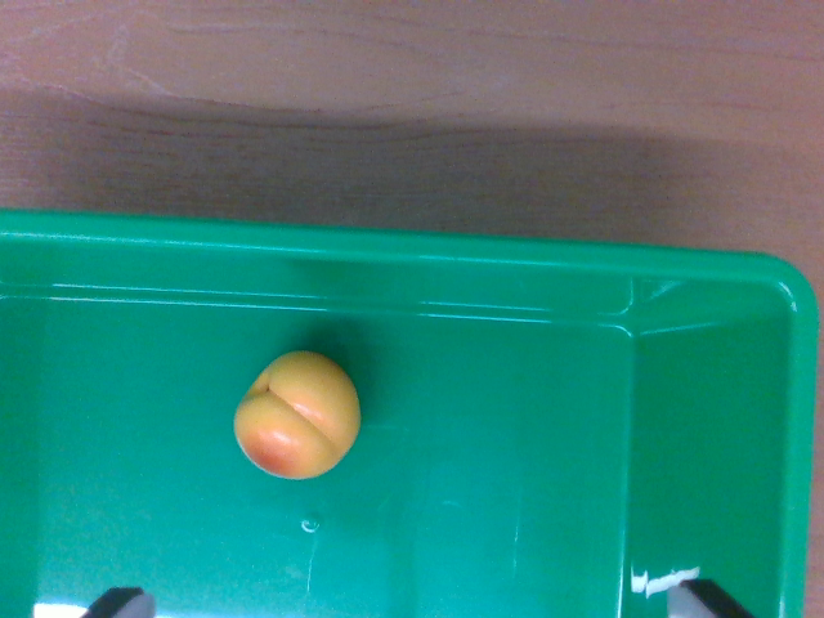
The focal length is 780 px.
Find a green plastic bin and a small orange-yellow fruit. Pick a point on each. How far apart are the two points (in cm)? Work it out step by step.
Green plastic bin: pixel (587, 430), depth ≈ 43.2 cm
Small orange-yellow fruit: pixel (299, 412), depth ≈ 37.3 cm
Gap across the image ≈ 15.0 cm
Depth gap = 43.2 - 37.3 = 5.9 cm
Straight-line distance = √(gap across the image² + depth gap²) = √(15.0² + 5.9²) = 16.1 cm
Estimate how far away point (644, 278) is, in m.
0.316
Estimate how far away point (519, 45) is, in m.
0.427
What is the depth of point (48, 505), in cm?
41.6
